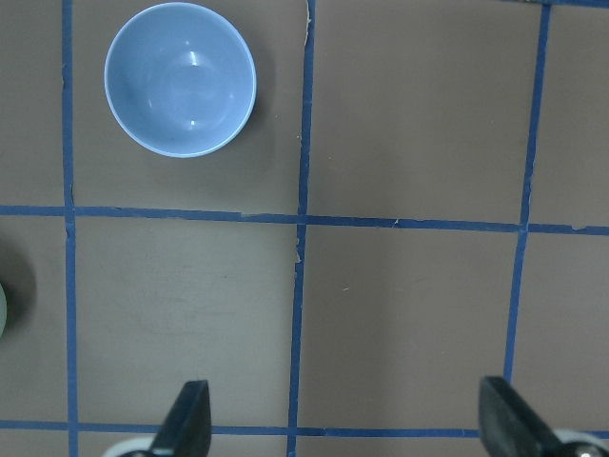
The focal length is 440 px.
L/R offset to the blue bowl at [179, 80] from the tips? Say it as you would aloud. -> Fourteen centimetres left.
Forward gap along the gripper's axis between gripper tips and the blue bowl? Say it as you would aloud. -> Thirty centimetres.
